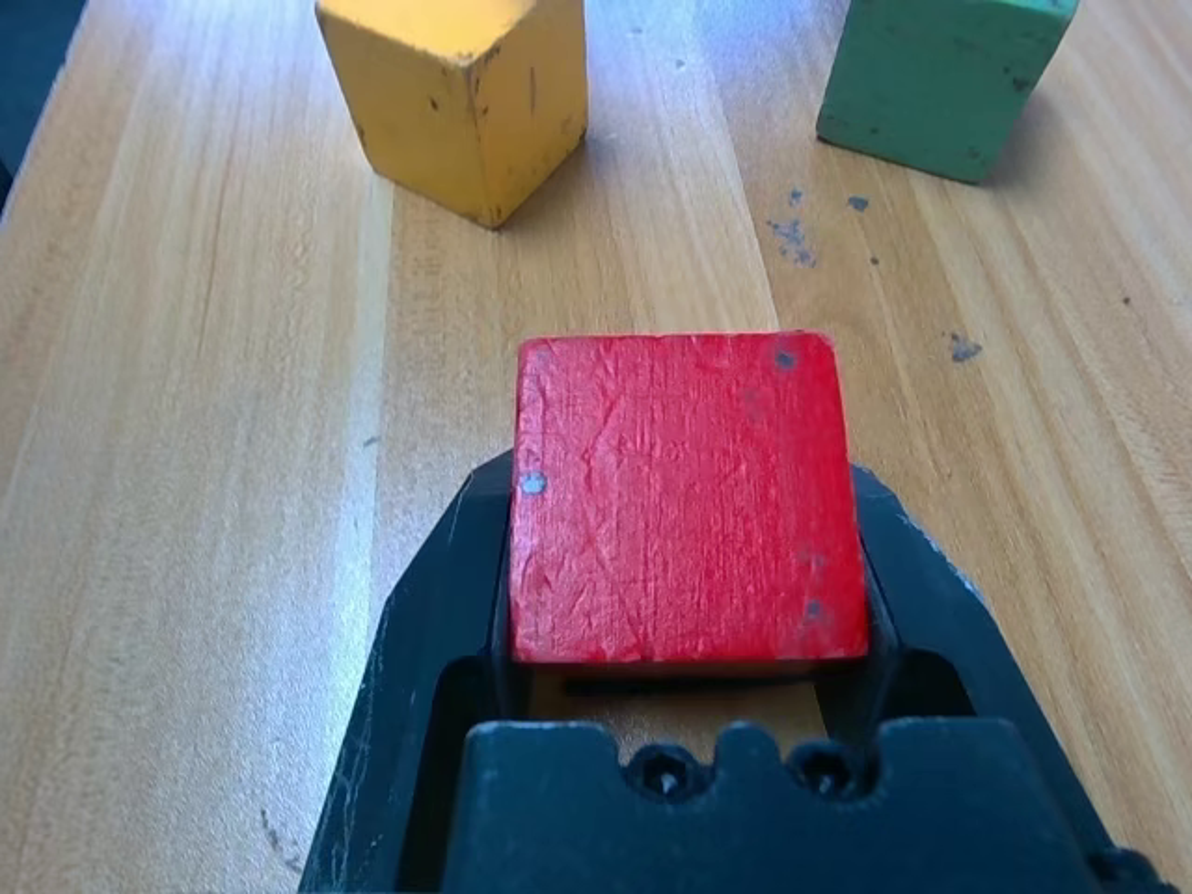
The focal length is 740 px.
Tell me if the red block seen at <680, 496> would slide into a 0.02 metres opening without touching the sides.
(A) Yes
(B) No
B
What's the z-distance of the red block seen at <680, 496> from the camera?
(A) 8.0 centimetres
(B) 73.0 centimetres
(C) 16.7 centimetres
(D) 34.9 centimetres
A
